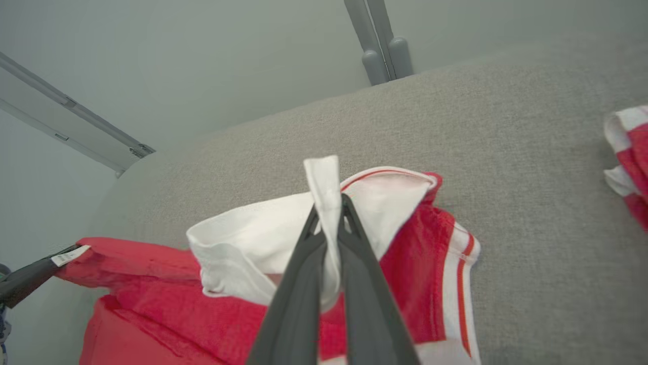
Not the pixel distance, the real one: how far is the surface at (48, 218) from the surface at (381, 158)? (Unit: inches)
38.5 in

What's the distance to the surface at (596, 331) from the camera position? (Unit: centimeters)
11.5 cm

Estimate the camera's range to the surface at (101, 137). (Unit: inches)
33.6 in

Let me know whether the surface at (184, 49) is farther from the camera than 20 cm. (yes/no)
yes

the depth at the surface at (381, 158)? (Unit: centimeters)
22.3 cm

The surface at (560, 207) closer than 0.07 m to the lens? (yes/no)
no

